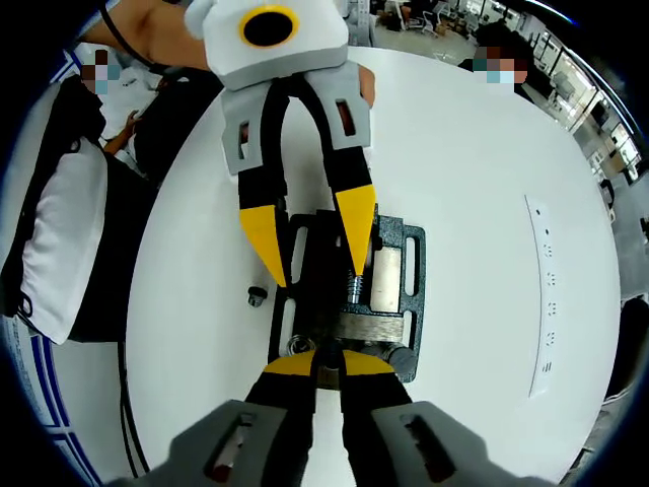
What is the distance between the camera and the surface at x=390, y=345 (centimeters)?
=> Relative to the camera, the surface at x=390, y=345 sits at a depth of 13.6 cm.
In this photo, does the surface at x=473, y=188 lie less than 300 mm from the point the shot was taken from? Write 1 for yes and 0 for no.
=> 1
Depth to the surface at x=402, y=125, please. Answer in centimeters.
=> Relative to the camera, the surface at x=402, y=125 sits at a depth of 25.3 cm.
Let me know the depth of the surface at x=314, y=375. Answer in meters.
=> Along the camera's viewing axis, the surface at x=314, y=375 is 0.086 m out.
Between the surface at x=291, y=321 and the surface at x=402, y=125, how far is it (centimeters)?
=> A string stretched from the surface at x=402, y=125 to the surface at x=291, y=321 would measure 28.7 cm.
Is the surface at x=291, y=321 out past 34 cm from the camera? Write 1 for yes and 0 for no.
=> 0
